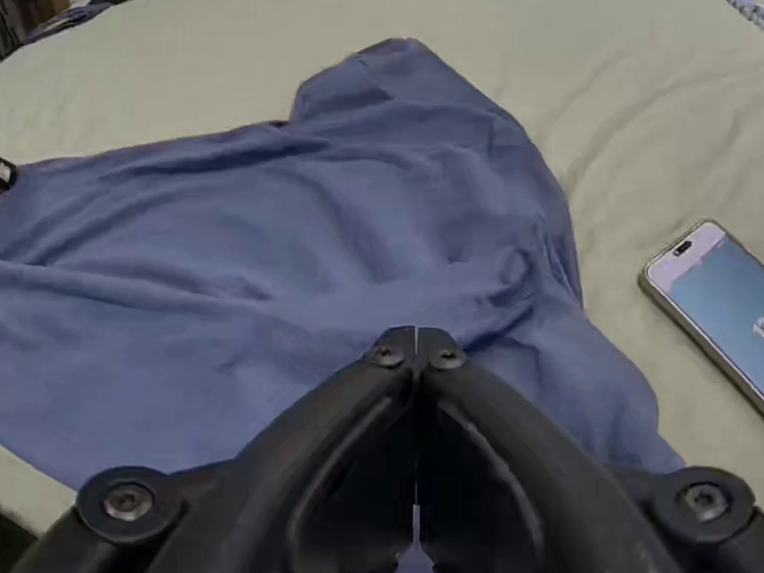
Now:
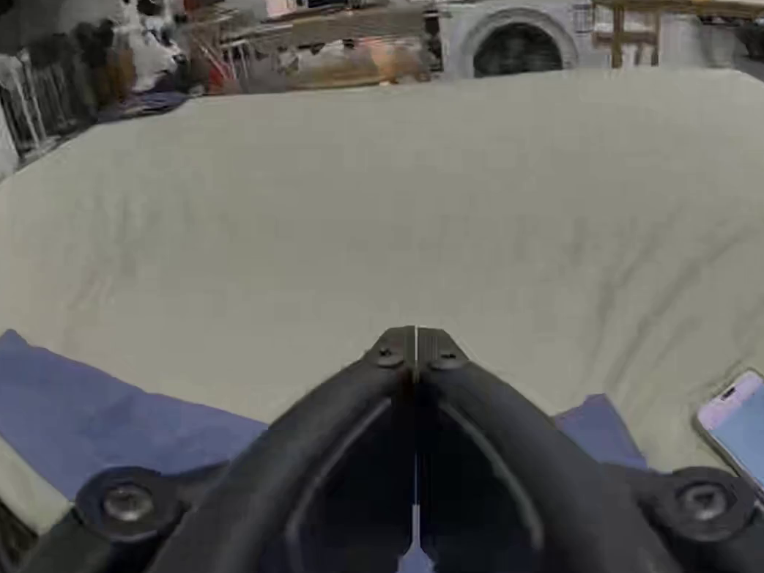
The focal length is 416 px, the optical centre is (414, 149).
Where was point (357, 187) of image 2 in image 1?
[262, 52]
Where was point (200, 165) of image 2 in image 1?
[110, 59]
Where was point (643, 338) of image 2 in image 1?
[574, 180]
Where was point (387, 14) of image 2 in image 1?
out of view
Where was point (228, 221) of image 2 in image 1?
[128, 102]
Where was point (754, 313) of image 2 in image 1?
[709, 161]
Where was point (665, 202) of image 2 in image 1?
[600, 50]
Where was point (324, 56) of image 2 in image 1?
out of view
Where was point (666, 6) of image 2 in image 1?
out of view
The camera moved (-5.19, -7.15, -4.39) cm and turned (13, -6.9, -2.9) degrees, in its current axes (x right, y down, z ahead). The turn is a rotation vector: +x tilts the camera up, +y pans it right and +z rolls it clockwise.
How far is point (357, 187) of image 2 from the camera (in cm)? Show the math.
Match in image 1: (262, 52)
Lens distortion: too large to triangulate
Depth ≈ 61.5 cm
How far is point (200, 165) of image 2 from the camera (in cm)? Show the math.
Match in image 1: (110, 59)
Lens distortion: too large to triangulate
Depth ≈ 76.1 cm
